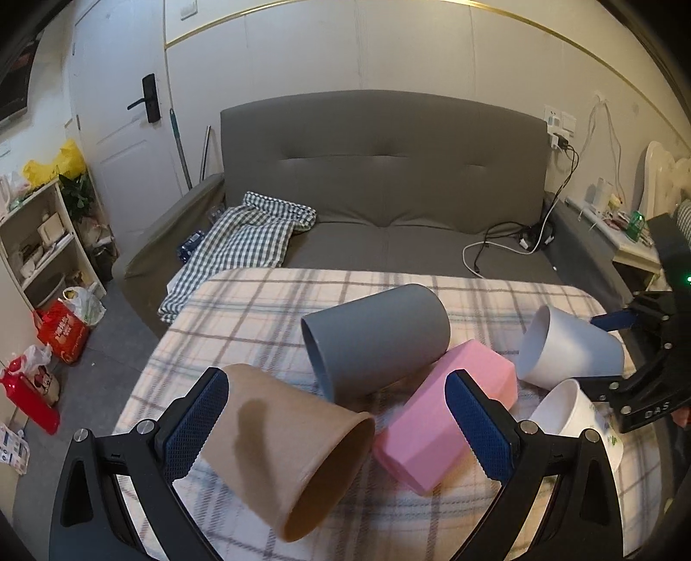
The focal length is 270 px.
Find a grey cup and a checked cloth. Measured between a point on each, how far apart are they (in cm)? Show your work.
Grey cup: at (376, 341), depth ≈ 16.8 cm
Checked cloth: at (242, 242), depth ≈ 69.2 cm
Offset across the image ≈ 33.5 cm
Depth offset = 69.2 − 16.8 = 52.4 cm
Total distance = √(offset across the image² + depth offset²) = √(33.5² + 52.4²) = 62.2 cm
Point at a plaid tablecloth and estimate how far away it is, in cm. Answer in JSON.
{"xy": [242, 311], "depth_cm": 28.4}
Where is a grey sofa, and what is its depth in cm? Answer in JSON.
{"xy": [389, 173], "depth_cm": 76.0}
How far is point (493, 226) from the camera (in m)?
0.77
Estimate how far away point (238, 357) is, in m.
0.24
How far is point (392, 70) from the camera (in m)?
0.63
